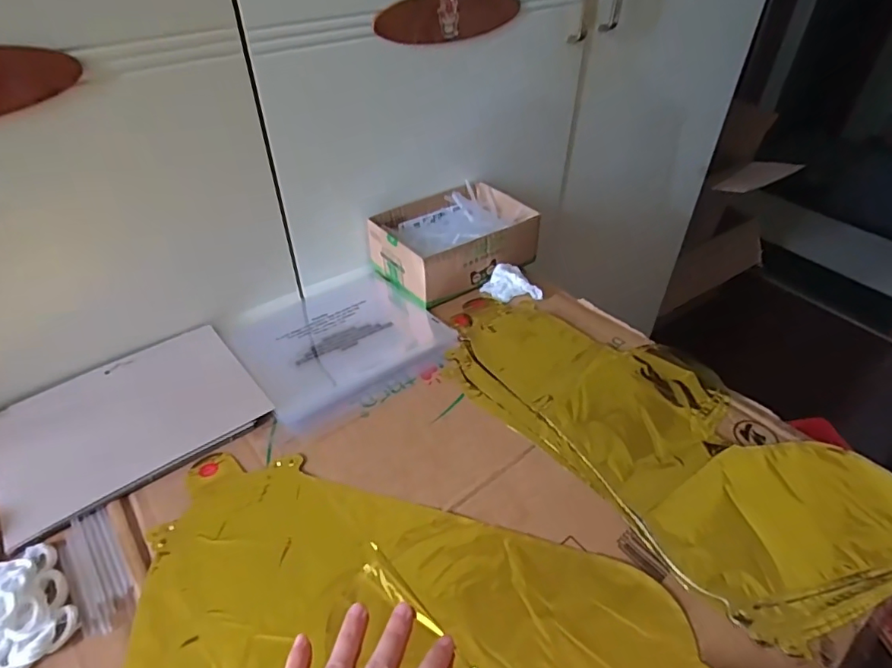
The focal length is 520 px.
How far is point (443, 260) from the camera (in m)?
0.627
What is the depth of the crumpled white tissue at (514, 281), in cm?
63.0
